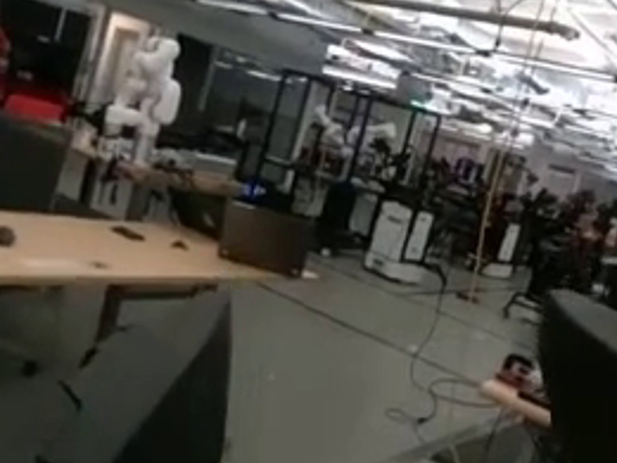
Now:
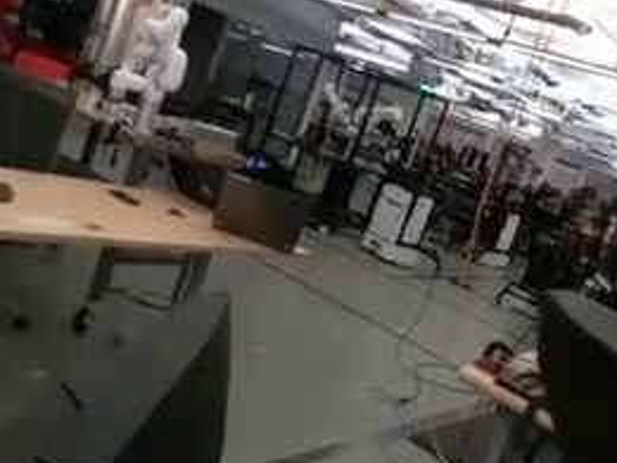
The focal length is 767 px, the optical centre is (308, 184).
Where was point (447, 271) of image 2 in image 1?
[453, 286]
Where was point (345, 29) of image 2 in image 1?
[331, 51]
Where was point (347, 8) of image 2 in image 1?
[333, 29]
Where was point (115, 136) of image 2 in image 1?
[113, 172]
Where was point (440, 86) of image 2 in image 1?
[429, 101]
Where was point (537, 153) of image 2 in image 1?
[531, 160]
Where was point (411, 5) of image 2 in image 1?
[396, 23]
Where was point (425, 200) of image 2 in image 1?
[425, 215]
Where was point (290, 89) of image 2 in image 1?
[282, 113]
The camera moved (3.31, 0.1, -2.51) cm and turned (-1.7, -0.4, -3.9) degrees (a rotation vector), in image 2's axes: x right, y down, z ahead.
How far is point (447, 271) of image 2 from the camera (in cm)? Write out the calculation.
In image 1: (453, 286)
Lens distortion: small
Corrected for the turn = (453, 286) rotated by (1.7, 0.4, 3.9) degrees = (452, 273)
Shift in x = 452 − 447 = 5 px, too small to triangulate
Depth ≈ 564.2 cm
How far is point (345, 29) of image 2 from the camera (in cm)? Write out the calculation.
In image 1: (331, 51)
Lens distortion: small
Corrected for the turn = (331, 51) rotated by (1.7, 0.4, 3.9) degrees = (346, 29)
Shift in x = 346 − 345 = 1 px, too small to triangulate
Depth ≈ 551.3 cm
